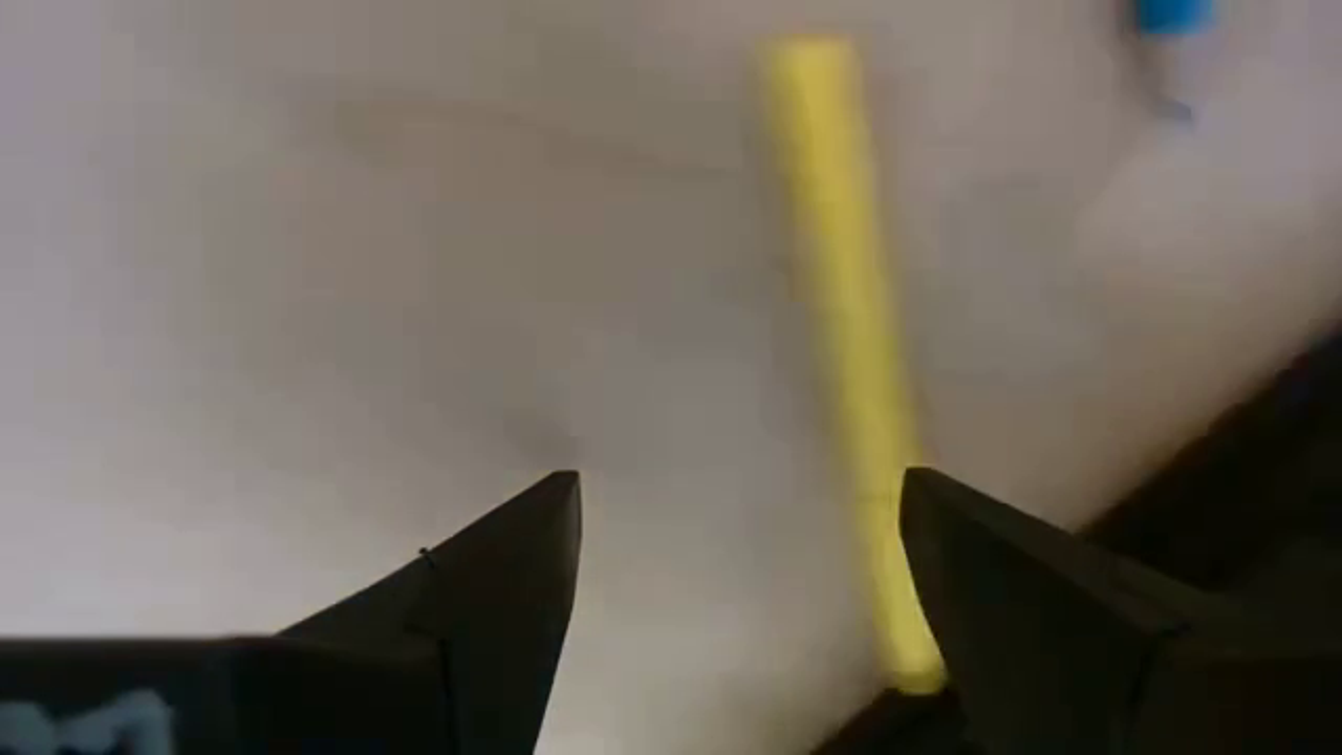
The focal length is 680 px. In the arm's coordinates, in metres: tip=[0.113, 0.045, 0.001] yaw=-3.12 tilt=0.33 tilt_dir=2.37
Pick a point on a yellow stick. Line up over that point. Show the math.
Yellow stick: pixel (852, 359)
Spot straight below the gripper: (719, 448)
Gap right in the picture ≈ 0.023 m
Gap up in the picture ≈ 0.015 m
Picture right, in the arm's axes = (cos(yaw), sin(yaw)) = (cos(-3.12), sin(-3.12)) = (-1.000, -0.022)
Picture up, in the arm's axes = (-sin(yaw), cos(yaw)) = (0.022, -1.000)
Move = gap right · picture right + gap up · picture up = 0.023 · (-1.000, -0.022) + 0.015 · (0.022, -1.000) = (-0.023, -0.016) m
Target = tip + move = (0.113, 0.045) + (-0.023, -0.016) = (0.090, 0.029) m
Length of the move = √((-0.023)² + (-0.016)²) = 0.028 m
Lined up to begin with (within 0.02 m)? 0.028 ≥ 0.02, so no
